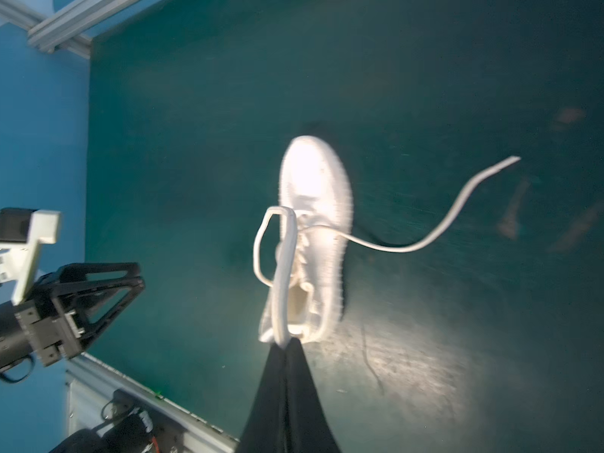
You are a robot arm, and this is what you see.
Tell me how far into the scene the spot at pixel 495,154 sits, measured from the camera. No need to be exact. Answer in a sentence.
The spot at pixel 495,154 lies at roughly 270 millimetres from the camera.
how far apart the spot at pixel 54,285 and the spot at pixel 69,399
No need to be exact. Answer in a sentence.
Going straight from the spot at pixel 54,285 to the spot at pixel 69,399 covers 599 millimetres.
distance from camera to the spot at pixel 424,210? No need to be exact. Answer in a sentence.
The distance from the camera to the spot at pixel 424,210 is 297 millimetres.
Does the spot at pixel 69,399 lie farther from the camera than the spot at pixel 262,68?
yep
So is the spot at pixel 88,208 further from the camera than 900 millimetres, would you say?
nope
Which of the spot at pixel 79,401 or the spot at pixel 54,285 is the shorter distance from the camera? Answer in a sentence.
The nearer to the camera, of the spot at pixel 79,401 and the spot at pixel 54,285, is the spot at pixel 54,285.
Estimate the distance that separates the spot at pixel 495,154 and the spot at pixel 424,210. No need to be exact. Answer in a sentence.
The Euclidean distance from the spot at pixel 495,154 to the spot at pixel 424,210 measures 81 millimetres.
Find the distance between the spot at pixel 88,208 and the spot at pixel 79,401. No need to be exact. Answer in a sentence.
The actual distance between the spot at pixel 88,208 and the spot at pixel 79,401 is close to 435 millimetres.
